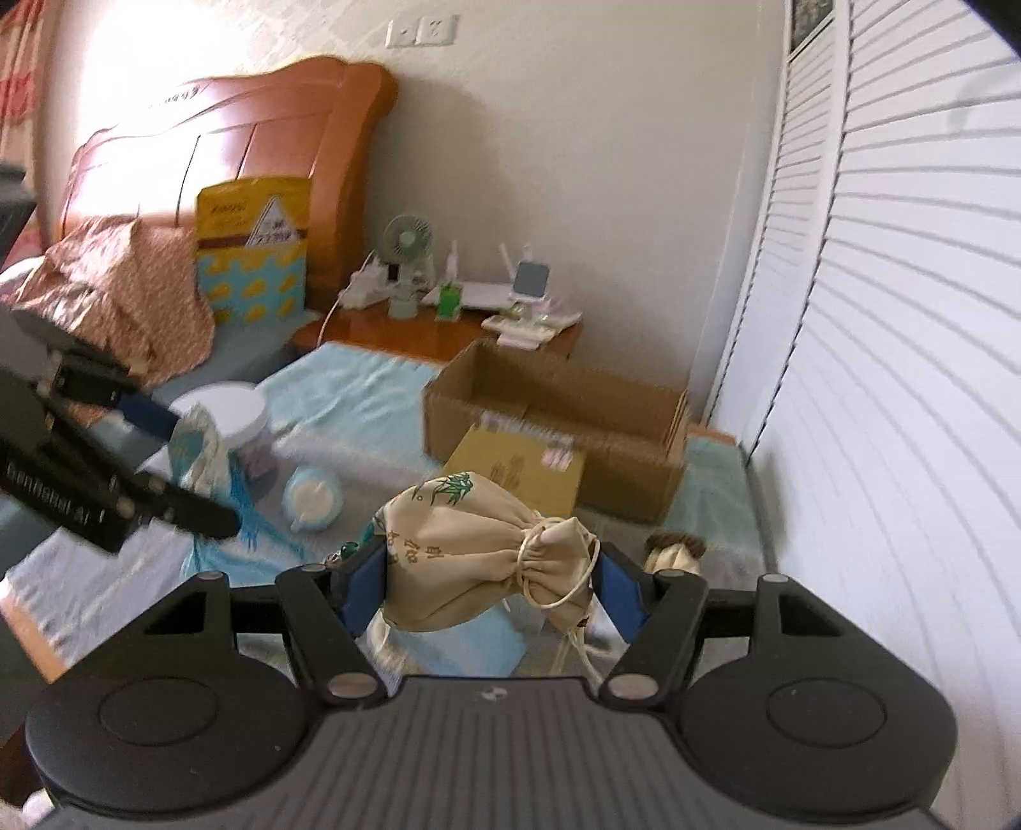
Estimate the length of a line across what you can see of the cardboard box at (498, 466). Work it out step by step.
Physical size ~ 9.1 cm
Endpoints: (452, 455), (579, 486)
Size in the image = sqrt((579 - 452)**2 + (486 - 455)**2) = 131 px
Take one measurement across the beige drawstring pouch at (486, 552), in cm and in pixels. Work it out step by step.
Physical size ~ 3.7 cm
Endpoints: (485, 610), (488, 481)
Size in the image = sqrt((488 - 485)**2 + (610 - 481)**2) = 129 px
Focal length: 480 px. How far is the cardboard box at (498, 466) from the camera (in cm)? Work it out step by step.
Distance = focal length * physical size / size in the image = 480 * 9.1 / 131 = 33.3 cm
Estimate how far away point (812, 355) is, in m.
0.385
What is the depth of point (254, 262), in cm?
83.3
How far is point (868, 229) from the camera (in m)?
0.274
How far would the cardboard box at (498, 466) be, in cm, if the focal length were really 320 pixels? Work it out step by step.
Distance = focal length * physical size / size in the image = 320 * 9.1 / 131 = 22.2 cm
